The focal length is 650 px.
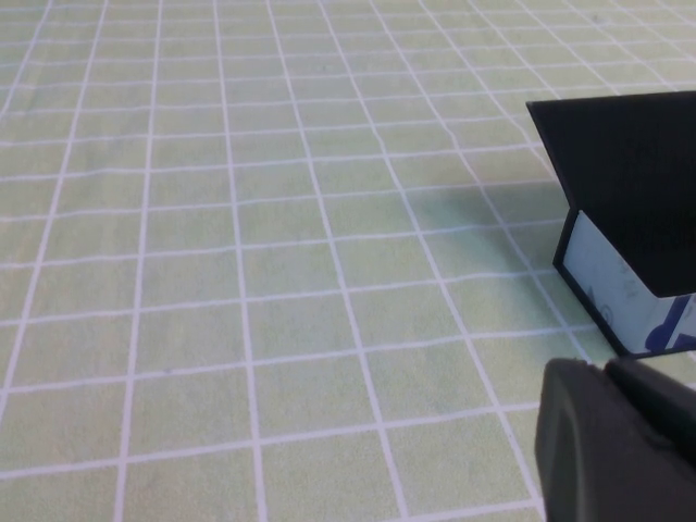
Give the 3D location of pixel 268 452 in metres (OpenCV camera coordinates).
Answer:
(-0.029, 0.068, 0.247)

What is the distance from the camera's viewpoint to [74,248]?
0.334 metres

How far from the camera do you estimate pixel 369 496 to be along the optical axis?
234 mm

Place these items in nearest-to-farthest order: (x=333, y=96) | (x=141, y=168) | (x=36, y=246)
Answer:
(x=36, y=246)
(x=141, y=168)
(x=333, y=96)

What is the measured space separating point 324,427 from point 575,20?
0.489m

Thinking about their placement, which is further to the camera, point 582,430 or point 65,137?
point 65,137

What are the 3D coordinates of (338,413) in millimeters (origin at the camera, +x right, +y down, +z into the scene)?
(-2, 57, 261)

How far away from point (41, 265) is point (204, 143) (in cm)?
13.6

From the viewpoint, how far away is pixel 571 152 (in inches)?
12.53

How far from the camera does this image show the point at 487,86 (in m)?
0.489

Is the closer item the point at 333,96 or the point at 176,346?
the point at 176,346

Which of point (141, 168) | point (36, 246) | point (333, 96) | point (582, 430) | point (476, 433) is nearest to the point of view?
point (582, 430)

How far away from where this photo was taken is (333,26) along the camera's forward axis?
0.573m

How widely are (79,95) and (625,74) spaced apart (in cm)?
40.3

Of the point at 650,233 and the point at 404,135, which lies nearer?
the point at 650,233

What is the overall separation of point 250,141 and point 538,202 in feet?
0.597

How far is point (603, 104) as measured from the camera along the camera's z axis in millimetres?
333

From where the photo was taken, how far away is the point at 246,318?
300 mm

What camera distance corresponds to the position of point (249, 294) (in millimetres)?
312

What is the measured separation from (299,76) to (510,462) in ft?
1.130

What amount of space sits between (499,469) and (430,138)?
0.805 ft

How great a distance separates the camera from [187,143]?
417mm

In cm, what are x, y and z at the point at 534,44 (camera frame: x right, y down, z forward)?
(15.8, -18.8, 55.0)
